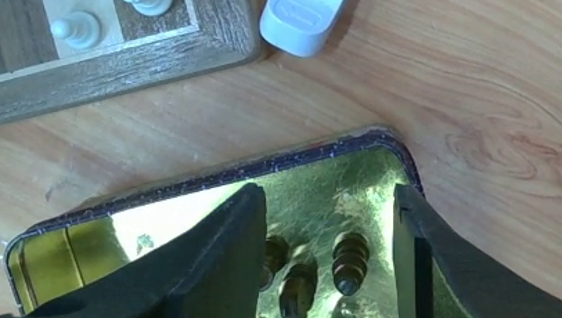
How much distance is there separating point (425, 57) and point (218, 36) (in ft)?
0.312

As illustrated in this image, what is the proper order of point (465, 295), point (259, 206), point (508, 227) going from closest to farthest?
point (465, 295)
point (259, 206)
point (508, 227)

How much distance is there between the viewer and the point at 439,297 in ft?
0.261

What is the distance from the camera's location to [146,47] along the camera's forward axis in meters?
0.263

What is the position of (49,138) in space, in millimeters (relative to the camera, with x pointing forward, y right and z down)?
(304, -111, -10)

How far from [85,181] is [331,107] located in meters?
0.126

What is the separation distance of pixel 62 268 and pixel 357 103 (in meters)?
0.159

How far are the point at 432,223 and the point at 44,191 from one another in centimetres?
24.3

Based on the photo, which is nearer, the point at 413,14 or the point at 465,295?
the point at 465,295

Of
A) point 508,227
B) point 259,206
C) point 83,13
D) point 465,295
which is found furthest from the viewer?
point 508,227

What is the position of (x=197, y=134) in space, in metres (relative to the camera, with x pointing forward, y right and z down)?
(0.293, -0.039, -0.012)

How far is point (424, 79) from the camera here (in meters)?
0.273

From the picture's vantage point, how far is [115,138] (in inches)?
11.78

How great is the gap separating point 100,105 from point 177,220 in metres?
0.067

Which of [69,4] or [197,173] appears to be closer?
[69,4]

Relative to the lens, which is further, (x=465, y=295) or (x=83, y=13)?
(x=83, y=13)

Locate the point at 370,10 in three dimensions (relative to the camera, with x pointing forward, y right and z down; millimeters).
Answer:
(271, 42, -69)

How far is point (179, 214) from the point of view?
0.294 m

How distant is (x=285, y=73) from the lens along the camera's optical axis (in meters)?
0.282

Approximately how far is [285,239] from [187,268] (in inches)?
7.84

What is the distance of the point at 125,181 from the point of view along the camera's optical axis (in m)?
0.303

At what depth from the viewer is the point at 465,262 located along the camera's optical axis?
0.092 metres

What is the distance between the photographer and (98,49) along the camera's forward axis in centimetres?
26.6
